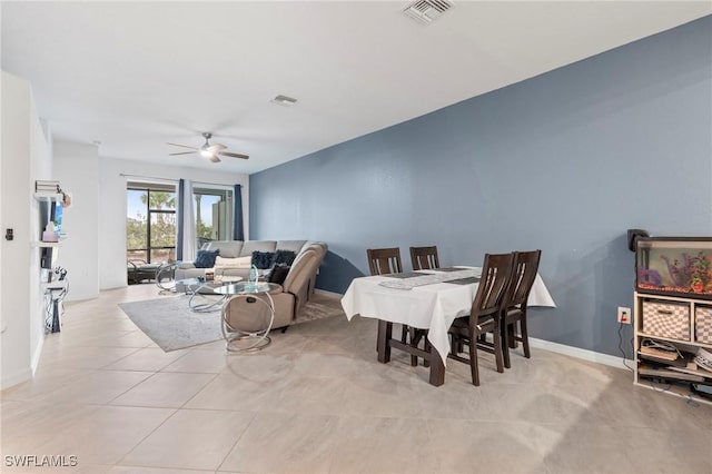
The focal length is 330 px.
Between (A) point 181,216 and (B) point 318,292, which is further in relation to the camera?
(A) point 181,216

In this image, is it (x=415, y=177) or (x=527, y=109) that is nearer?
(x=527, y=109)

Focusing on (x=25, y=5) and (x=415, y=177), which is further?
(x=415, y=177)

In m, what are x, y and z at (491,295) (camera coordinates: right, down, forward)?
(1.02, 0.44, 2.50)

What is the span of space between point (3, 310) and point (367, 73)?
11.4ft

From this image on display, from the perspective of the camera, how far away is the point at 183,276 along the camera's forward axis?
6.12 meters

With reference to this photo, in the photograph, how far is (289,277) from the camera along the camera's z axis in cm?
384

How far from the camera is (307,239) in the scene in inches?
254

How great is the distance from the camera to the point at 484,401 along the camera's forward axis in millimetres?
2217

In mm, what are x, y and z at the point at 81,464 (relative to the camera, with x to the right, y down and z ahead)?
(-1332, 1105, 1612)

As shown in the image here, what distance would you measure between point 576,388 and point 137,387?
10.5ft

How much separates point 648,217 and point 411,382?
2.27m

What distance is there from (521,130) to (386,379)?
8.94 feet

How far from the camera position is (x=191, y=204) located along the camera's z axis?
7543mm

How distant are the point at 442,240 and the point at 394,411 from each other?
238 centimetres

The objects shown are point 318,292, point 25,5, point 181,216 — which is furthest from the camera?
point 181,216

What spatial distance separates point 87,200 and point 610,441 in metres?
7.26

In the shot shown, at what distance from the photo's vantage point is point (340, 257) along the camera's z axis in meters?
5.64

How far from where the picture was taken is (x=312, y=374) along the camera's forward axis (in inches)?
104

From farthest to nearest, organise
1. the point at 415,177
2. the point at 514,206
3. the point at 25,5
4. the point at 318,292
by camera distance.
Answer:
the point at 318,292, the point at 415,177, the point at 514,206, the point at 25,5

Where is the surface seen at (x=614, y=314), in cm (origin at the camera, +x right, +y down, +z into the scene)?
(216, 65, 277)

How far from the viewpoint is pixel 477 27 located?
8.14 ft

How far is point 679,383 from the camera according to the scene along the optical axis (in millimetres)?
2385
